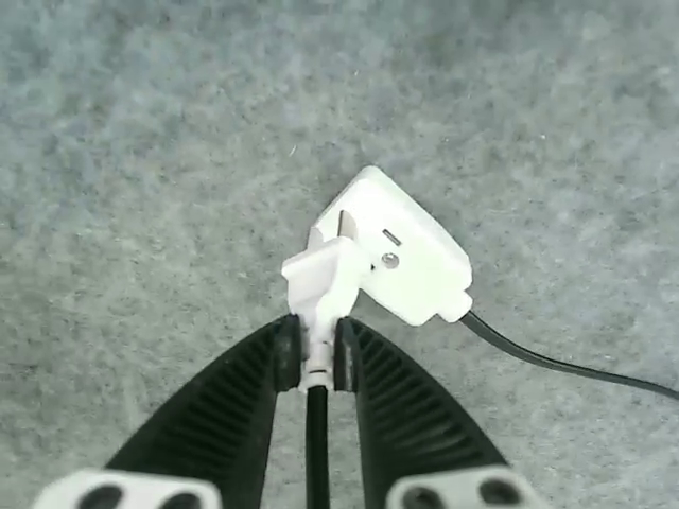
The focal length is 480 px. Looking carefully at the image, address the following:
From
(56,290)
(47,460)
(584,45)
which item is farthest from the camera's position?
(47,460)

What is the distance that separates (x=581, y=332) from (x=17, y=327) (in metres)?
0.226

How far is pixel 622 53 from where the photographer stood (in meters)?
0.138

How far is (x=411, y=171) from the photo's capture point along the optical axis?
15.8 centimetres

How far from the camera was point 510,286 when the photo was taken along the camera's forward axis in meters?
0.174

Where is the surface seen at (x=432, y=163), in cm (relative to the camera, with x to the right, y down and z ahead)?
(2.7, -3.0, 15.6)

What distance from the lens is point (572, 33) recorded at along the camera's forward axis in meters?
0.137

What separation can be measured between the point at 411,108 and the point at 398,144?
0.012m

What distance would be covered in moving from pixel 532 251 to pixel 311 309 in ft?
0.278

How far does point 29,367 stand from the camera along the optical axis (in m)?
0.208

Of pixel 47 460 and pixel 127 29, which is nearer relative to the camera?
pixel 127 29

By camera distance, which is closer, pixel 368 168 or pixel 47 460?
pixel 368 168

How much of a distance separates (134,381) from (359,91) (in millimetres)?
154

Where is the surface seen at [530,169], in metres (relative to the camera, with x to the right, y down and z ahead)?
(0.058, -0.028, 0.155)

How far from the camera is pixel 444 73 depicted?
0.144 m

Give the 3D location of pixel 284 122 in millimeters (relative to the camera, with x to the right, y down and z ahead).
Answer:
(-21, -43, 154)

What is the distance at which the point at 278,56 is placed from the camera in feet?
0.477

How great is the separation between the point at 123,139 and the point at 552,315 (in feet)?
0.536

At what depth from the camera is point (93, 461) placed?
231mm

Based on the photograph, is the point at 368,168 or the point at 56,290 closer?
the point at 368,168

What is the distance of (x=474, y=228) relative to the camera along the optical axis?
165mm

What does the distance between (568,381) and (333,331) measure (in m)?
0.114

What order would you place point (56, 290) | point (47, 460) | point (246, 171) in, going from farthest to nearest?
point (47, 460) > point (56, 290) > point (246, 171)
